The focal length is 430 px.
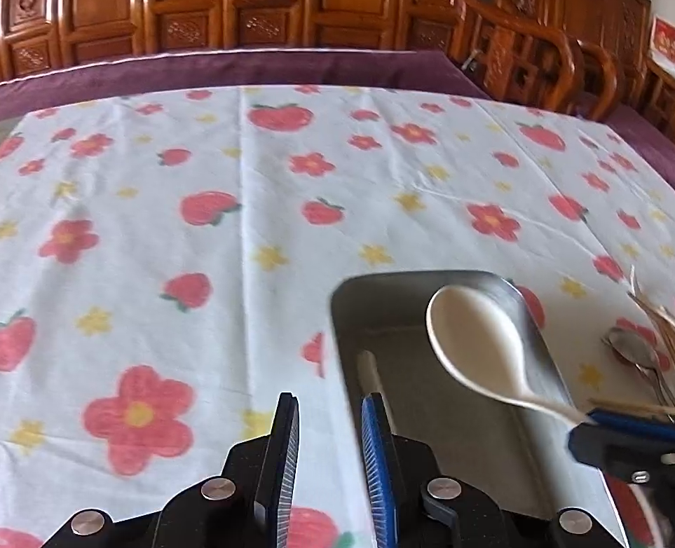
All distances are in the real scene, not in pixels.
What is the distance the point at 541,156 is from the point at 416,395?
0.417m

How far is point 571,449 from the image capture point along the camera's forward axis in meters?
0.149

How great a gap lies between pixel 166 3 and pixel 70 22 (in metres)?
0.291

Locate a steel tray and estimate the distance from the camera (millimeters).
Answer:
[480,454], 226 millimeters

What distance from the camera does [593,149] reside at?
581 mm

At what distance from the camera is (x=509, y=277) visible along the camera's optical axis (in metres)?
0.337

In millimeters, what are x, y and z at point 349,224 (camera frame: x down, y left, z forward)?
(-41, -10, 359)

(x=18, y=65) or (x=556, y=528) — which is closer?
(x=556, y=528)

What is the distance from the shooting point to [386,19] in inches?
42.10

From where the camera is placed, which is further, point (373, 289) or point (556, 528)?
point (373, 289)

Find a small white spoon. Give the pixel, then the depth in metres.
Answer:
(368, 366), 0.258 metres

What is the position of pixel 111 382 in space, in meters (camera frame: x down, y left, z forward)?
(0.065, 0.138, 0.232)

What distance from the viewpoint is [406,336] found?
0.279m

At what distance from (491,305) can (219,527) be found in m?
0.176

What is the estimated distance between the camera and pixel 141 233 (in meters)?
0.327

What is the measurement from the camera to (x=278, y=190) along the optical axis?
1.259ft

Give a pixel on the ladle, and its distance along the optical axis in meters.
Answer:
(480, 342), 0.199 meters

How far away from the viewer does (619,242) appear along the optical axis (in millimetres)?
405

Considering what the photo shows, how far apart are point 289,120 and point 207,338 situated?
0.314m

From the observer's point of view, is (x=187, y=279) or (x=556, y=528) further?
(x=187, y=279)
